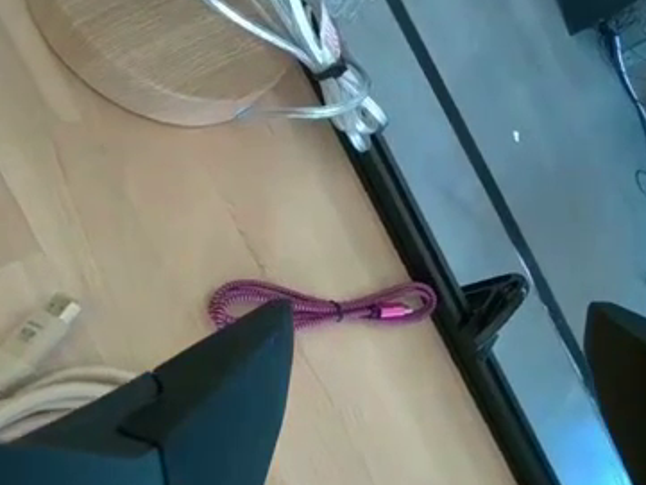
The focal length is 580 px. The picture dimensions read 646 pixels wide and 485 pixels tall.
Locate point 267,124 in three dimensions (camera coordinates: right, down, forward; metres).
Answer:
(-0.033, -0.073, 0.364)

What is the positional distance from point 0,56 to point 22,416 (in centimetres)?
16.5

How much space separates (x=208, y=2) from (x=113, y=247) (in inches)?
5.39

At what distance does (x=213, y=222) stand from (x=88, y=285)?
0.237 feet

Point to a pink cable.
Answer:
(314, 305)

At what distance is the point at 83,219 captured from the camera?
0.954ft

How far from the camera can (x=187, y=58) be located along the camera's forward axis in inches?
12.03

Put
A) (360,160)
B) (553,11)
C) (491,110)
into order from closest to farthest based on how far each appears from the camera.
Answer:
(360,160) < (491,110) < (553,11)

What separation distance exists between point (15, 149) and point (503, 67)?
6.785ft

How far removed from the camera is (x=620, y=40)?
2594 millimetres

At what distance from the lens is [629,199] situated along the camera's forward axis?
2.387 metres

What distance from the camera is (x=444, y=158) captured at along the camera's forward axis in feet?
5.798

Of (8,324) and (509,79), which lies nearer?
(8,324)

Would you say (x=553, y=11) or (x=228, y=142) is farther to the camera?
(x=553, y=11)

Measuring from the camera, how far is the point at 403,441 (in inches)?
14.23

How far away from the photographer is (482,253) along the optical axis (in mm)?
1755

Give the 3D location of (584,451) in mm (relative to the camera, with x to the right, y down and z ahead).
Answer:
(848, 680, 1812)

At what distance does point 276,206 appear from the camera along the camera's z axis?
35.2 cm
